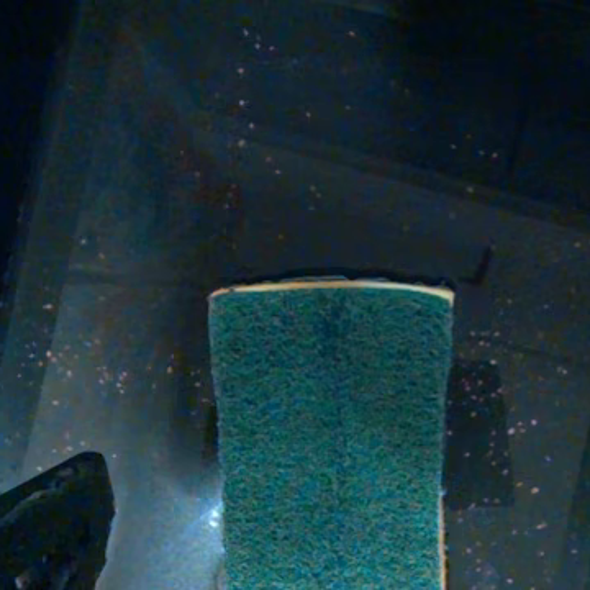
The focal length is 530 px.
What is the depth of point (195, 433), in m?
0.141
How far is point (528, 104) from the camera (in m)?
0.143
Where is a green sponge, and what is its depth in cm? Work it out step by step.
Location: (330, 346)
Endpoints: (219, 435), (442, 433)
Size in the image = √((442 - 219)² + (435 - 433)²) = 223 px
Physical size ≈ 4.9 cm
Depth = focal length · physical size / size in the image = 530 · 4.9 / 223 = 11.6 cm
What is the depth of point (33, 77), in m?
0.133
